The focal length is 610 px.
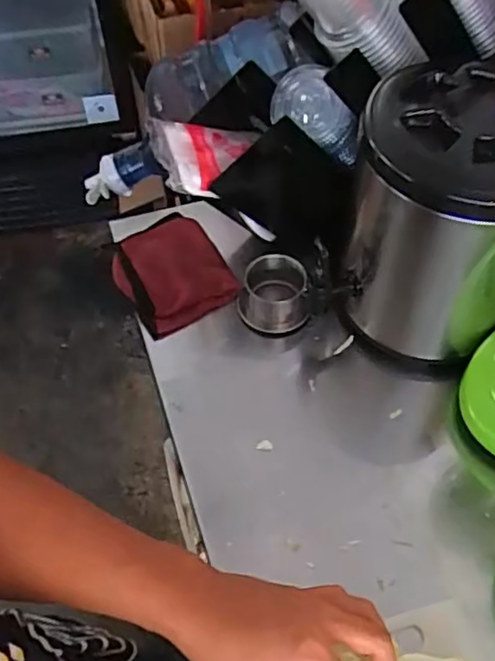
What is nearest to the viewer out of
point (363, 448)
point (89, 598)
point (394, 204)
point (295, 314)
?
point (89, 598)

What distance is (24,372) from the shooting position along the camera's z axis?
175.6 centimetres

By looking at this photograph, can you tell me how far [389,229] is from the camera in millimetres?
631

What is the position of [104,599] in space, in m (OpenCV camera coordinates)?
(-0.091, 0.174, 0.415)

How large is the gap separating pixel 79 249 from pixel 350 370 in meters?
1.23

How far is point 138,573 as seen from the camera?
41.7 cm

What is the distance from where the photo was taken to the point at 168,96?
1.01 meters

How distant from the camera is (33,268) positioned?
1835 millimetres

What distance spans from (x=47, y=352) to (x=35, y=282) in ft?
0.70

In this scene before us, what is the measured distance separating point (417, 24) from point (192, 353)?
0.45 m

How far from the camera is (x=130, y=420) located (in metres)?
1.52

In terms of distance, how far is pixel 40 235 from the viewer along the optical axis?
1.87 meters

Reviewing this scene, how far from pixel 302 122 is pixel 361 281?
0.20 metres

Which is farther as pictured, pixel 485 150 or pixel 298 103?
pixel 298 103

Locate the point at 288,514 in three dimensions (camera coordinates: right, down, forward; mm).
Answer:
(44, 187, 631)

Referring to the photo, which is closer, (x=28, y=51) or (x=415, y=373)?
(x=415, y=373)

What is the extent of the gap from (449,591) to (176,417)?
334 mm

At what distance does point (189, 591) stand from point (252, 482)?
0.775ft

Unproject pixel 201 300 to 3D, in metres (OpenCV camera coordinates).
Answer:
(-0.054, -0.037, 0.748)

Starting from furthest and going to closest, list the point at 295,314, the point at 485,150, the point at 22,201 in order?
the point at 22,201, the point at 295,314, the point at 485,150

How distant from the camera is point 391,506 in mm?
626

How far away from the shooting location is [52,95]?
1632mm

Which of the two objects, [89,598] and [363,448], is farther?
[363,448]
